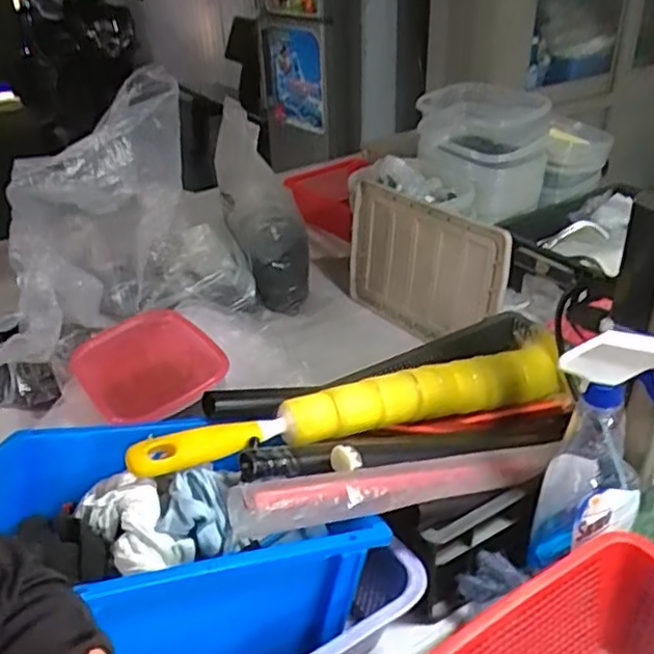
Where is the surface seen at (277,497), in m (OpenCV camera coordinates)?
(-0.036, 0.124, 0.492)

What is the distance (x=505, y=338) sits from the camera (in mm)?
894

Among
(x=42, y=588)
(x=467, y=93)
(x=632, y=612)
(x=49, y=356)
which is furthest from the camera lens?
(x=467, y=93)

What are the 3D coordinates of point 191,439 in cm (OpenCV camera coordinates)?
(-11.5, 9.6, 57.6)

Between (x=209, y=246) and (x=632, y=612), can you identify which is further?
(x=209, y=246)

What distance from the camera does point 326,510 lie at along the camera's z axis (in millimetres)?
510

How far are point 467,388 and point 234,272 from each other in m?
0.47

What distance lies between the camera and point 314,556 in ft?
1.67

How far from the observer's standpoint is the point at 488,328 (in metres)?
0.88

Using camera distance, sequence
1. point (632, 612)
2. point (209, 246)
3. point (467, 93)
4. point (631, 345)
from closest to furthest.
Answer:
1. point (631, 345)
2. point (632, 612)
3. point (209, 246)
4. point (467, 93)

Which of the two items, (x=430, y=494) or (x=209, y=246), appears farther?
(x=209, y=246)

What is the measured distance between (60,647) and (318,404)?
40.7 cm

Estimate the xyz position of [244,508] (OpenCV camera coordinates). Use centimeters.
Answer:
(-6.0, 13.3, 49.6)

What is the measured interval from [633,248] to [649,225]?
0.073 feet

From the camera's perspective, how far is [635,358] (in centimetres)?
51.0

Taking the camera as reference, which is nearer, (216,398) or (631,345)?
(631,345)

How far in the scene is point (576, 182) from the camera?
4.211ft

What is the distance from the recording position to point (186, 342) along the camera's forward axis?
897 mm

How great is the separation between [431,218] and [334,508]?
24.68 inches

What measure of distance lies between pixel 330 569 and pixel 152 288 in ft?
2.06

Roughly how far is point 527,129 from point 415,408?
2.252 ft

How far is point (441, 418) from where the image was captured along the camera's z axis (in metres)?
0.76

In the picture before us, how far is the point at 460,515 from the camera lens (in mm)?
587
